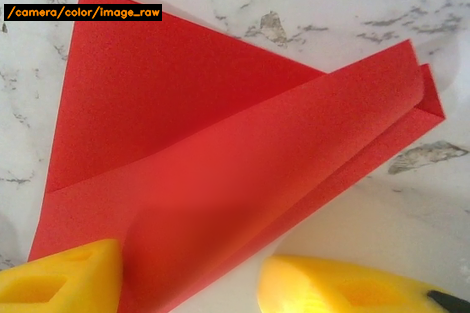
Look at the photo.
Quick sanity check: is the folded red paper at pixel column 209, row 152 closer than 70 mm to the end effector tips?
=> yes
